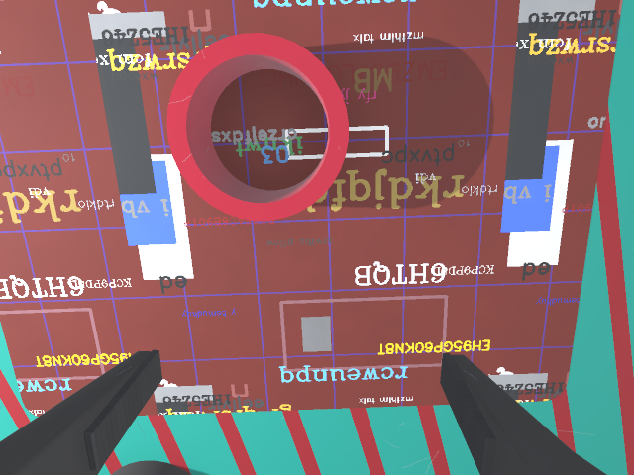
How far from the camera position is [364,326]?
0.291 metres

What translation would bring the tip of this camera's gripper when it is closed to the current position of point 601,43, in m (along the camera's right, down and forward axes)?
(0.181, -0.163, 0.107)

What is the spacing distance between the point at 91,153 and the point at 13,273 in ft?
0.353

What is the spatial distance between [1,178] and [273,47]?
0.208 meters

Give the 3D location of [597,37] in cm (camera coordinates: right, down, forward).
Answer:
(17.2, -12.3, 23.9)

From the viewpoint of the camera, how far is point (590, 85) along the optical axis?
24.6cm

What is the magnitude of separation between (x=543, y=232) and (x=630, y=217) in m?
0.060

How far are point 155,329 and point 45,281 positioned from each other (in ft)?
0.273

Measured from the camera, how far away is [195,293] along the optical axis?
0.938 ft

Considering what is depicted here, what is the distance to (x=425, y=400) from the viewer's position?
308 mm

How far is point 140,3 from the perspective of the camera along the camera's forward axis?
23.8 centimetres

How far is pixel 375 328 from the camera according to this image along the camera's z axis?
29.2 centimetres

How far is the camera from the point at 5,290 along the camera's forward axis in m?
0.287

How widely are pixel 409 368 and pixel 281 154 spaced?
0.609 ft

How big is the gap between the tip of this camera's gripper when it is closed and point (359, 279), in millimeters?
154

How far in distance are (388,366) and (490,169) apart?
161 millimetres

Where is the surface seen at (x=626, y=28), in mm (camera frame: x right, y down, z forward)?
(189, -128, 238)

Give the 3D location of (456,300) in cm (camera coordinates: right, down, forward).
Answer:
(10.2, 4.6, 28.5)

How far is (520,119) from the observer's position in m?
0.252

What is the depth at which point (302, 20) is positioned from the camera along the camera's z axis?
239 millimetres
